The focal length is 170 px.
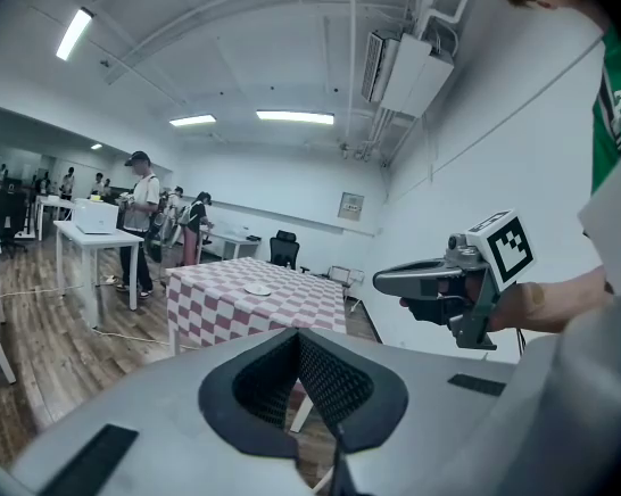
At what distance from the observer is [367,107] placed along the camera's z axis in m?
2.093

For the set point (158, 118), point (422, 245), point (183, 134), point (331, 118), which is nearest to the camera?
point (422, 245)

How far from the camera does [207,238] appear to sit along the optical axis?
3.653 meters

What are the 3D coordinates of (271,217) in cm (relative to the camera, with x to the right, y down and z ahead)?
(-87.6, -68.1, 375.6)

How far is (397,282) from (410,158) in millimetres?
3012

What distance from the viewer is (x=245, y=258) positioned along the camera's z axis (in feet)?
5.354

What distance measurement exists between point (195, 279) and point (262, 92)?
3152 mm

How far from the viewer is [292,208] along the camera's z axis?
364.9cm

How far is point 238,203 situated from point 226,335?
143.28 inches

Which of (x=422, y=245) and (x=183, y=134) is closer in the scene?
(x=422, y=245)

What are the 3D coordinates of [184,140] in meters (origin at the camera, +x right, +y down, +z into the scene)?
(-3.540, -3.112, 3.683)

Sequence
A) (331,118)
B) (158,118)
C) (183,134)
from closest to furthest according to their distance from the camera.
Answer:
(331,118) → (158,118) → (183,134)

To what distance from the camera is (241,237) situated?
3310 mm

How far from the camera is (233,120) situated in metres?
2.926

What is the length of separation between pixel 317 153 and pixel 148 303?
3.964 m

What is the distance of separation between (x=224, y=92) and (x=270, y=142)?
1.509 m

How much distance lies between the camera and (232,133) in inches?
133.22

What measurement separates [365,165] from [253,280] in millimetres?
3447

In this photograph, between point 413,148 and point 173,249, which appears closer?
point 413,148

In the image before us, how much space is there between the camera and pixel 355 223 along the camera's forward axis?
354.2cm

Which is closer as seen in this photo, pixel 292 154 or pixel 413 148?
pixel 413 148

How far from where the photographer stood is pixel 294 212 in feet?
11.988

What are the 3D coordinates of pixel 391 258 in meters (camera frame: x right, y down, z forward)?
(1.209, 0.162, 2.459)
